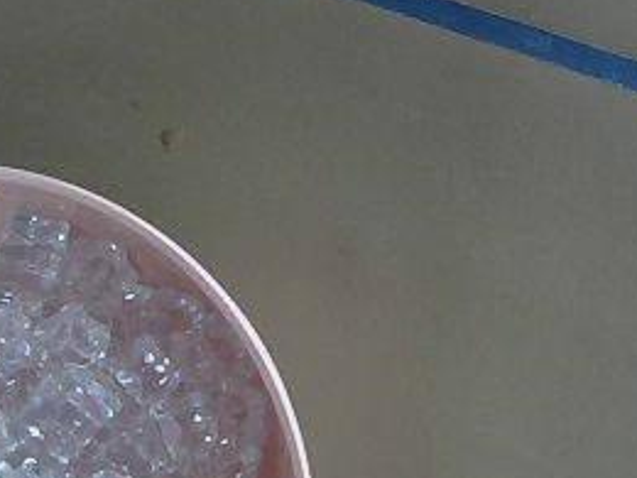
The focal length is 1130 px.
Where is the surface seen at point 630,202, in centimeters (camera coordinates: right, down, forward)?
(10.5, -1.2, 37.9)

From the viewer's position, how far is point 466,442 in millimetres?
389

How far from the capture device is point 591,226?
0.381m

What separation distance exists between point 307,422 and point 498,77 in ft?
0.448

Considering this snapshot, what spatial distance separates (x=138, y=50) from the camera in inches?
15.81

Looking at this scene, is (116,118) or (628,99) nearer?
(628,99)

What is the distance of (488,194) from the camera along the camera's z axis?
38.6 centimetres

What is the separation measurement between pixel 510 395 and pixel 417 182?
7.9 centimetres

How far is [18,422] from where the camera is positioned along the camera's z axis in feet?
1.198

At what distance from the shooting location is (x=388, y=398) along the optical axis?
39.3 centimetres

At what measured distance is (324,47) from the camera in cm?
39.2

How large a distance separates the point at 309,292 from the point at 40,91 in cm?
12.1

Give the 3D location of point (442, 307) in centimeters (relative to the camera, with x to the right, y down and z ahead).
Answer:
(4.2, 2.3, 38.9)

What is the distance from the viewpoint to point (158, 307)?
35.8cm

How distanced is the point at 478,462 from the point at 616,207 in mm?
98

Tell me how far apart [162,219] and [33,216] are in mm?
63

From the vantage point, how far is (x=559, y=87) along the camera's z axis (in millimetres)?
381

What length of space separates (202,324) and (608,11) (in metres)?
0.172

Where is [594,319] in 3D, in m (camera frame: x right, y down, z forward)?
(0.093, 0.027, 0.382)

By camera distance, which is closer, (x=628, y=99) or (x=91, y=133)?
(x=628, y=99)
